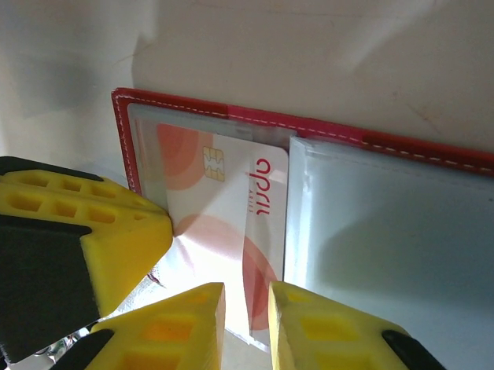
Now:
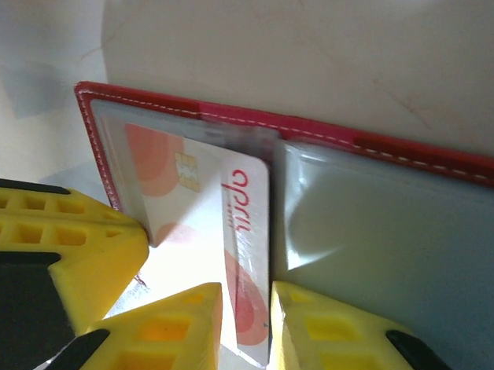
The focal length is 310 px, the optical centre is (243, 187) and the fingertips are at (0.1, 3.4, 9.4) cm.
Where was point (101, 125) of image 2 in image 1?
[135, 126]
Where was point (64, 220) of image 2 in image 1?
[97, 201]
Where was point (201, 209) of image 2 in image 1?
[224, 198]
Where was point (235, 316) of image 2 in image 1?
[247, 302]
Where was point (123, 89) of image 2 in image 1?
[158, 94]
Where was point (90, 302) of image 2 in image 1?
[116, 277]
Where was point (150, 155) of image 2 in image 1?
[180, 152]
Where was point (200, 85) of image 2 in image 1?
[231, 91]
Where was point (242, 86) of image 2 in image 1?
[268, 92]
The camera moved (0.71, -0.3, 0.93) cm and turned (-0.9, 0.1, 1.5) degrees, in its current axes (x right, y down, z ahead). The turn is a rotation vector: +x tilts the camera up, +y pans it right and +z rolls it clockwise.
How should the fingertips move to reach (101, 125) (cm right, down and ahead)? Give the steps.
Same point in image 1: (135, 126)
Lens distortion: small
Without the rotation = (135, 126) rotated by (0.9, -0.1, -1.5) degrees = (132, 124)
Disparity in x = 132 - 101 = 31 px
Pixels from centre = 132 - 243 = -111 px
Depth = (focal length * move right - pixels from centre * move ahead) / disparity = (310 * 0.71 - (-111) * 0.93) / 31 = (220.1 - (-103.23)) / 31 = 323.33 / 31 = 10.4 cm
Right of the camera = (x - centre x) * depth / focal length = (101 - 243) * 10.4 / 310 = -4.8 cm
Down from the camera = (y - centre y) * depth / focal length = (125 - 187) * 10.4 / 310 = -2.1 cm
From the fingertips = (right, down, depth) - fingertips = (-4.8, -2.1, 10.4) - (0.1, 3.4, 9.4) = (-4.9, -5.5, 1.0) cm
Between the fingers? no
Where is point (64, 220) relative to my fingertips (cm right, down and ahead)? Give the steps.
Same point in image 1: (97, 201)
Lens distortion: small
Without the rotation = (97, 201) rotated by (0.9, -0.1, -1.5) degrees = (97, 200)
Disparity in x = 97 - 64 = 33 px
Pixels from centre = 97 - 243 = -146 px
Depth = (focal length * move right - pixels from centre * move ahead) / disparity = (310 * 0.71 - (-146) * 0.93) / 33 = (220.1 - (-135.78)) / 33 = 355.88 / 33 = 10.8 cm
Right of the camera = (x - centre x) * depth / focal length = (64 - 243) * 10.8 / 310 = -6.2 cm
Down from the camera = (y - centre y) * depth / focal length = (220 - 187) * 10.8 / 310 = 1.1 cm
From the fingertips = (right, down, depth) - fingertips = (-6.2, 1.1, 10.8) - (0.1, 3.4, 9.4) = (-6.3, -2.3, 1.4) cm
Between the fingers? no
